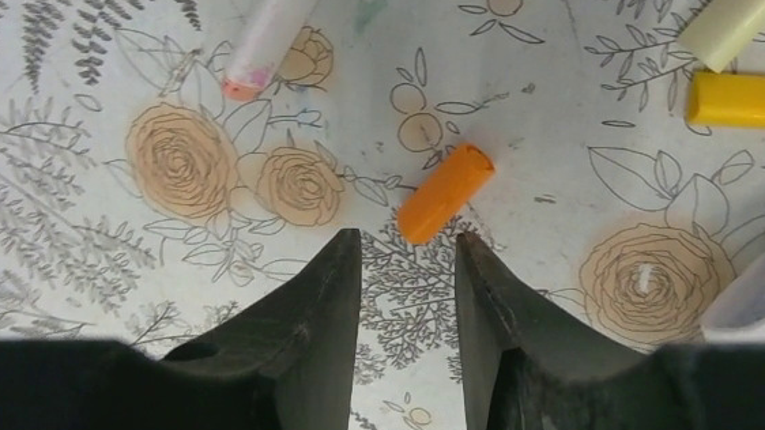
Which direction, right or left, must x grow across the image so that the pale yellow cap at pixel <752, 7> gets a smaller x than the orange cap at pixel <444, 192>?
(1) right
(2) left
(2) left
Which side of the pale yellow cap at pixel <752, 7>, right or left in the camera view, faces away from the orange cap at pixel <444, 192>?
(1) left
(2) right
(2) right
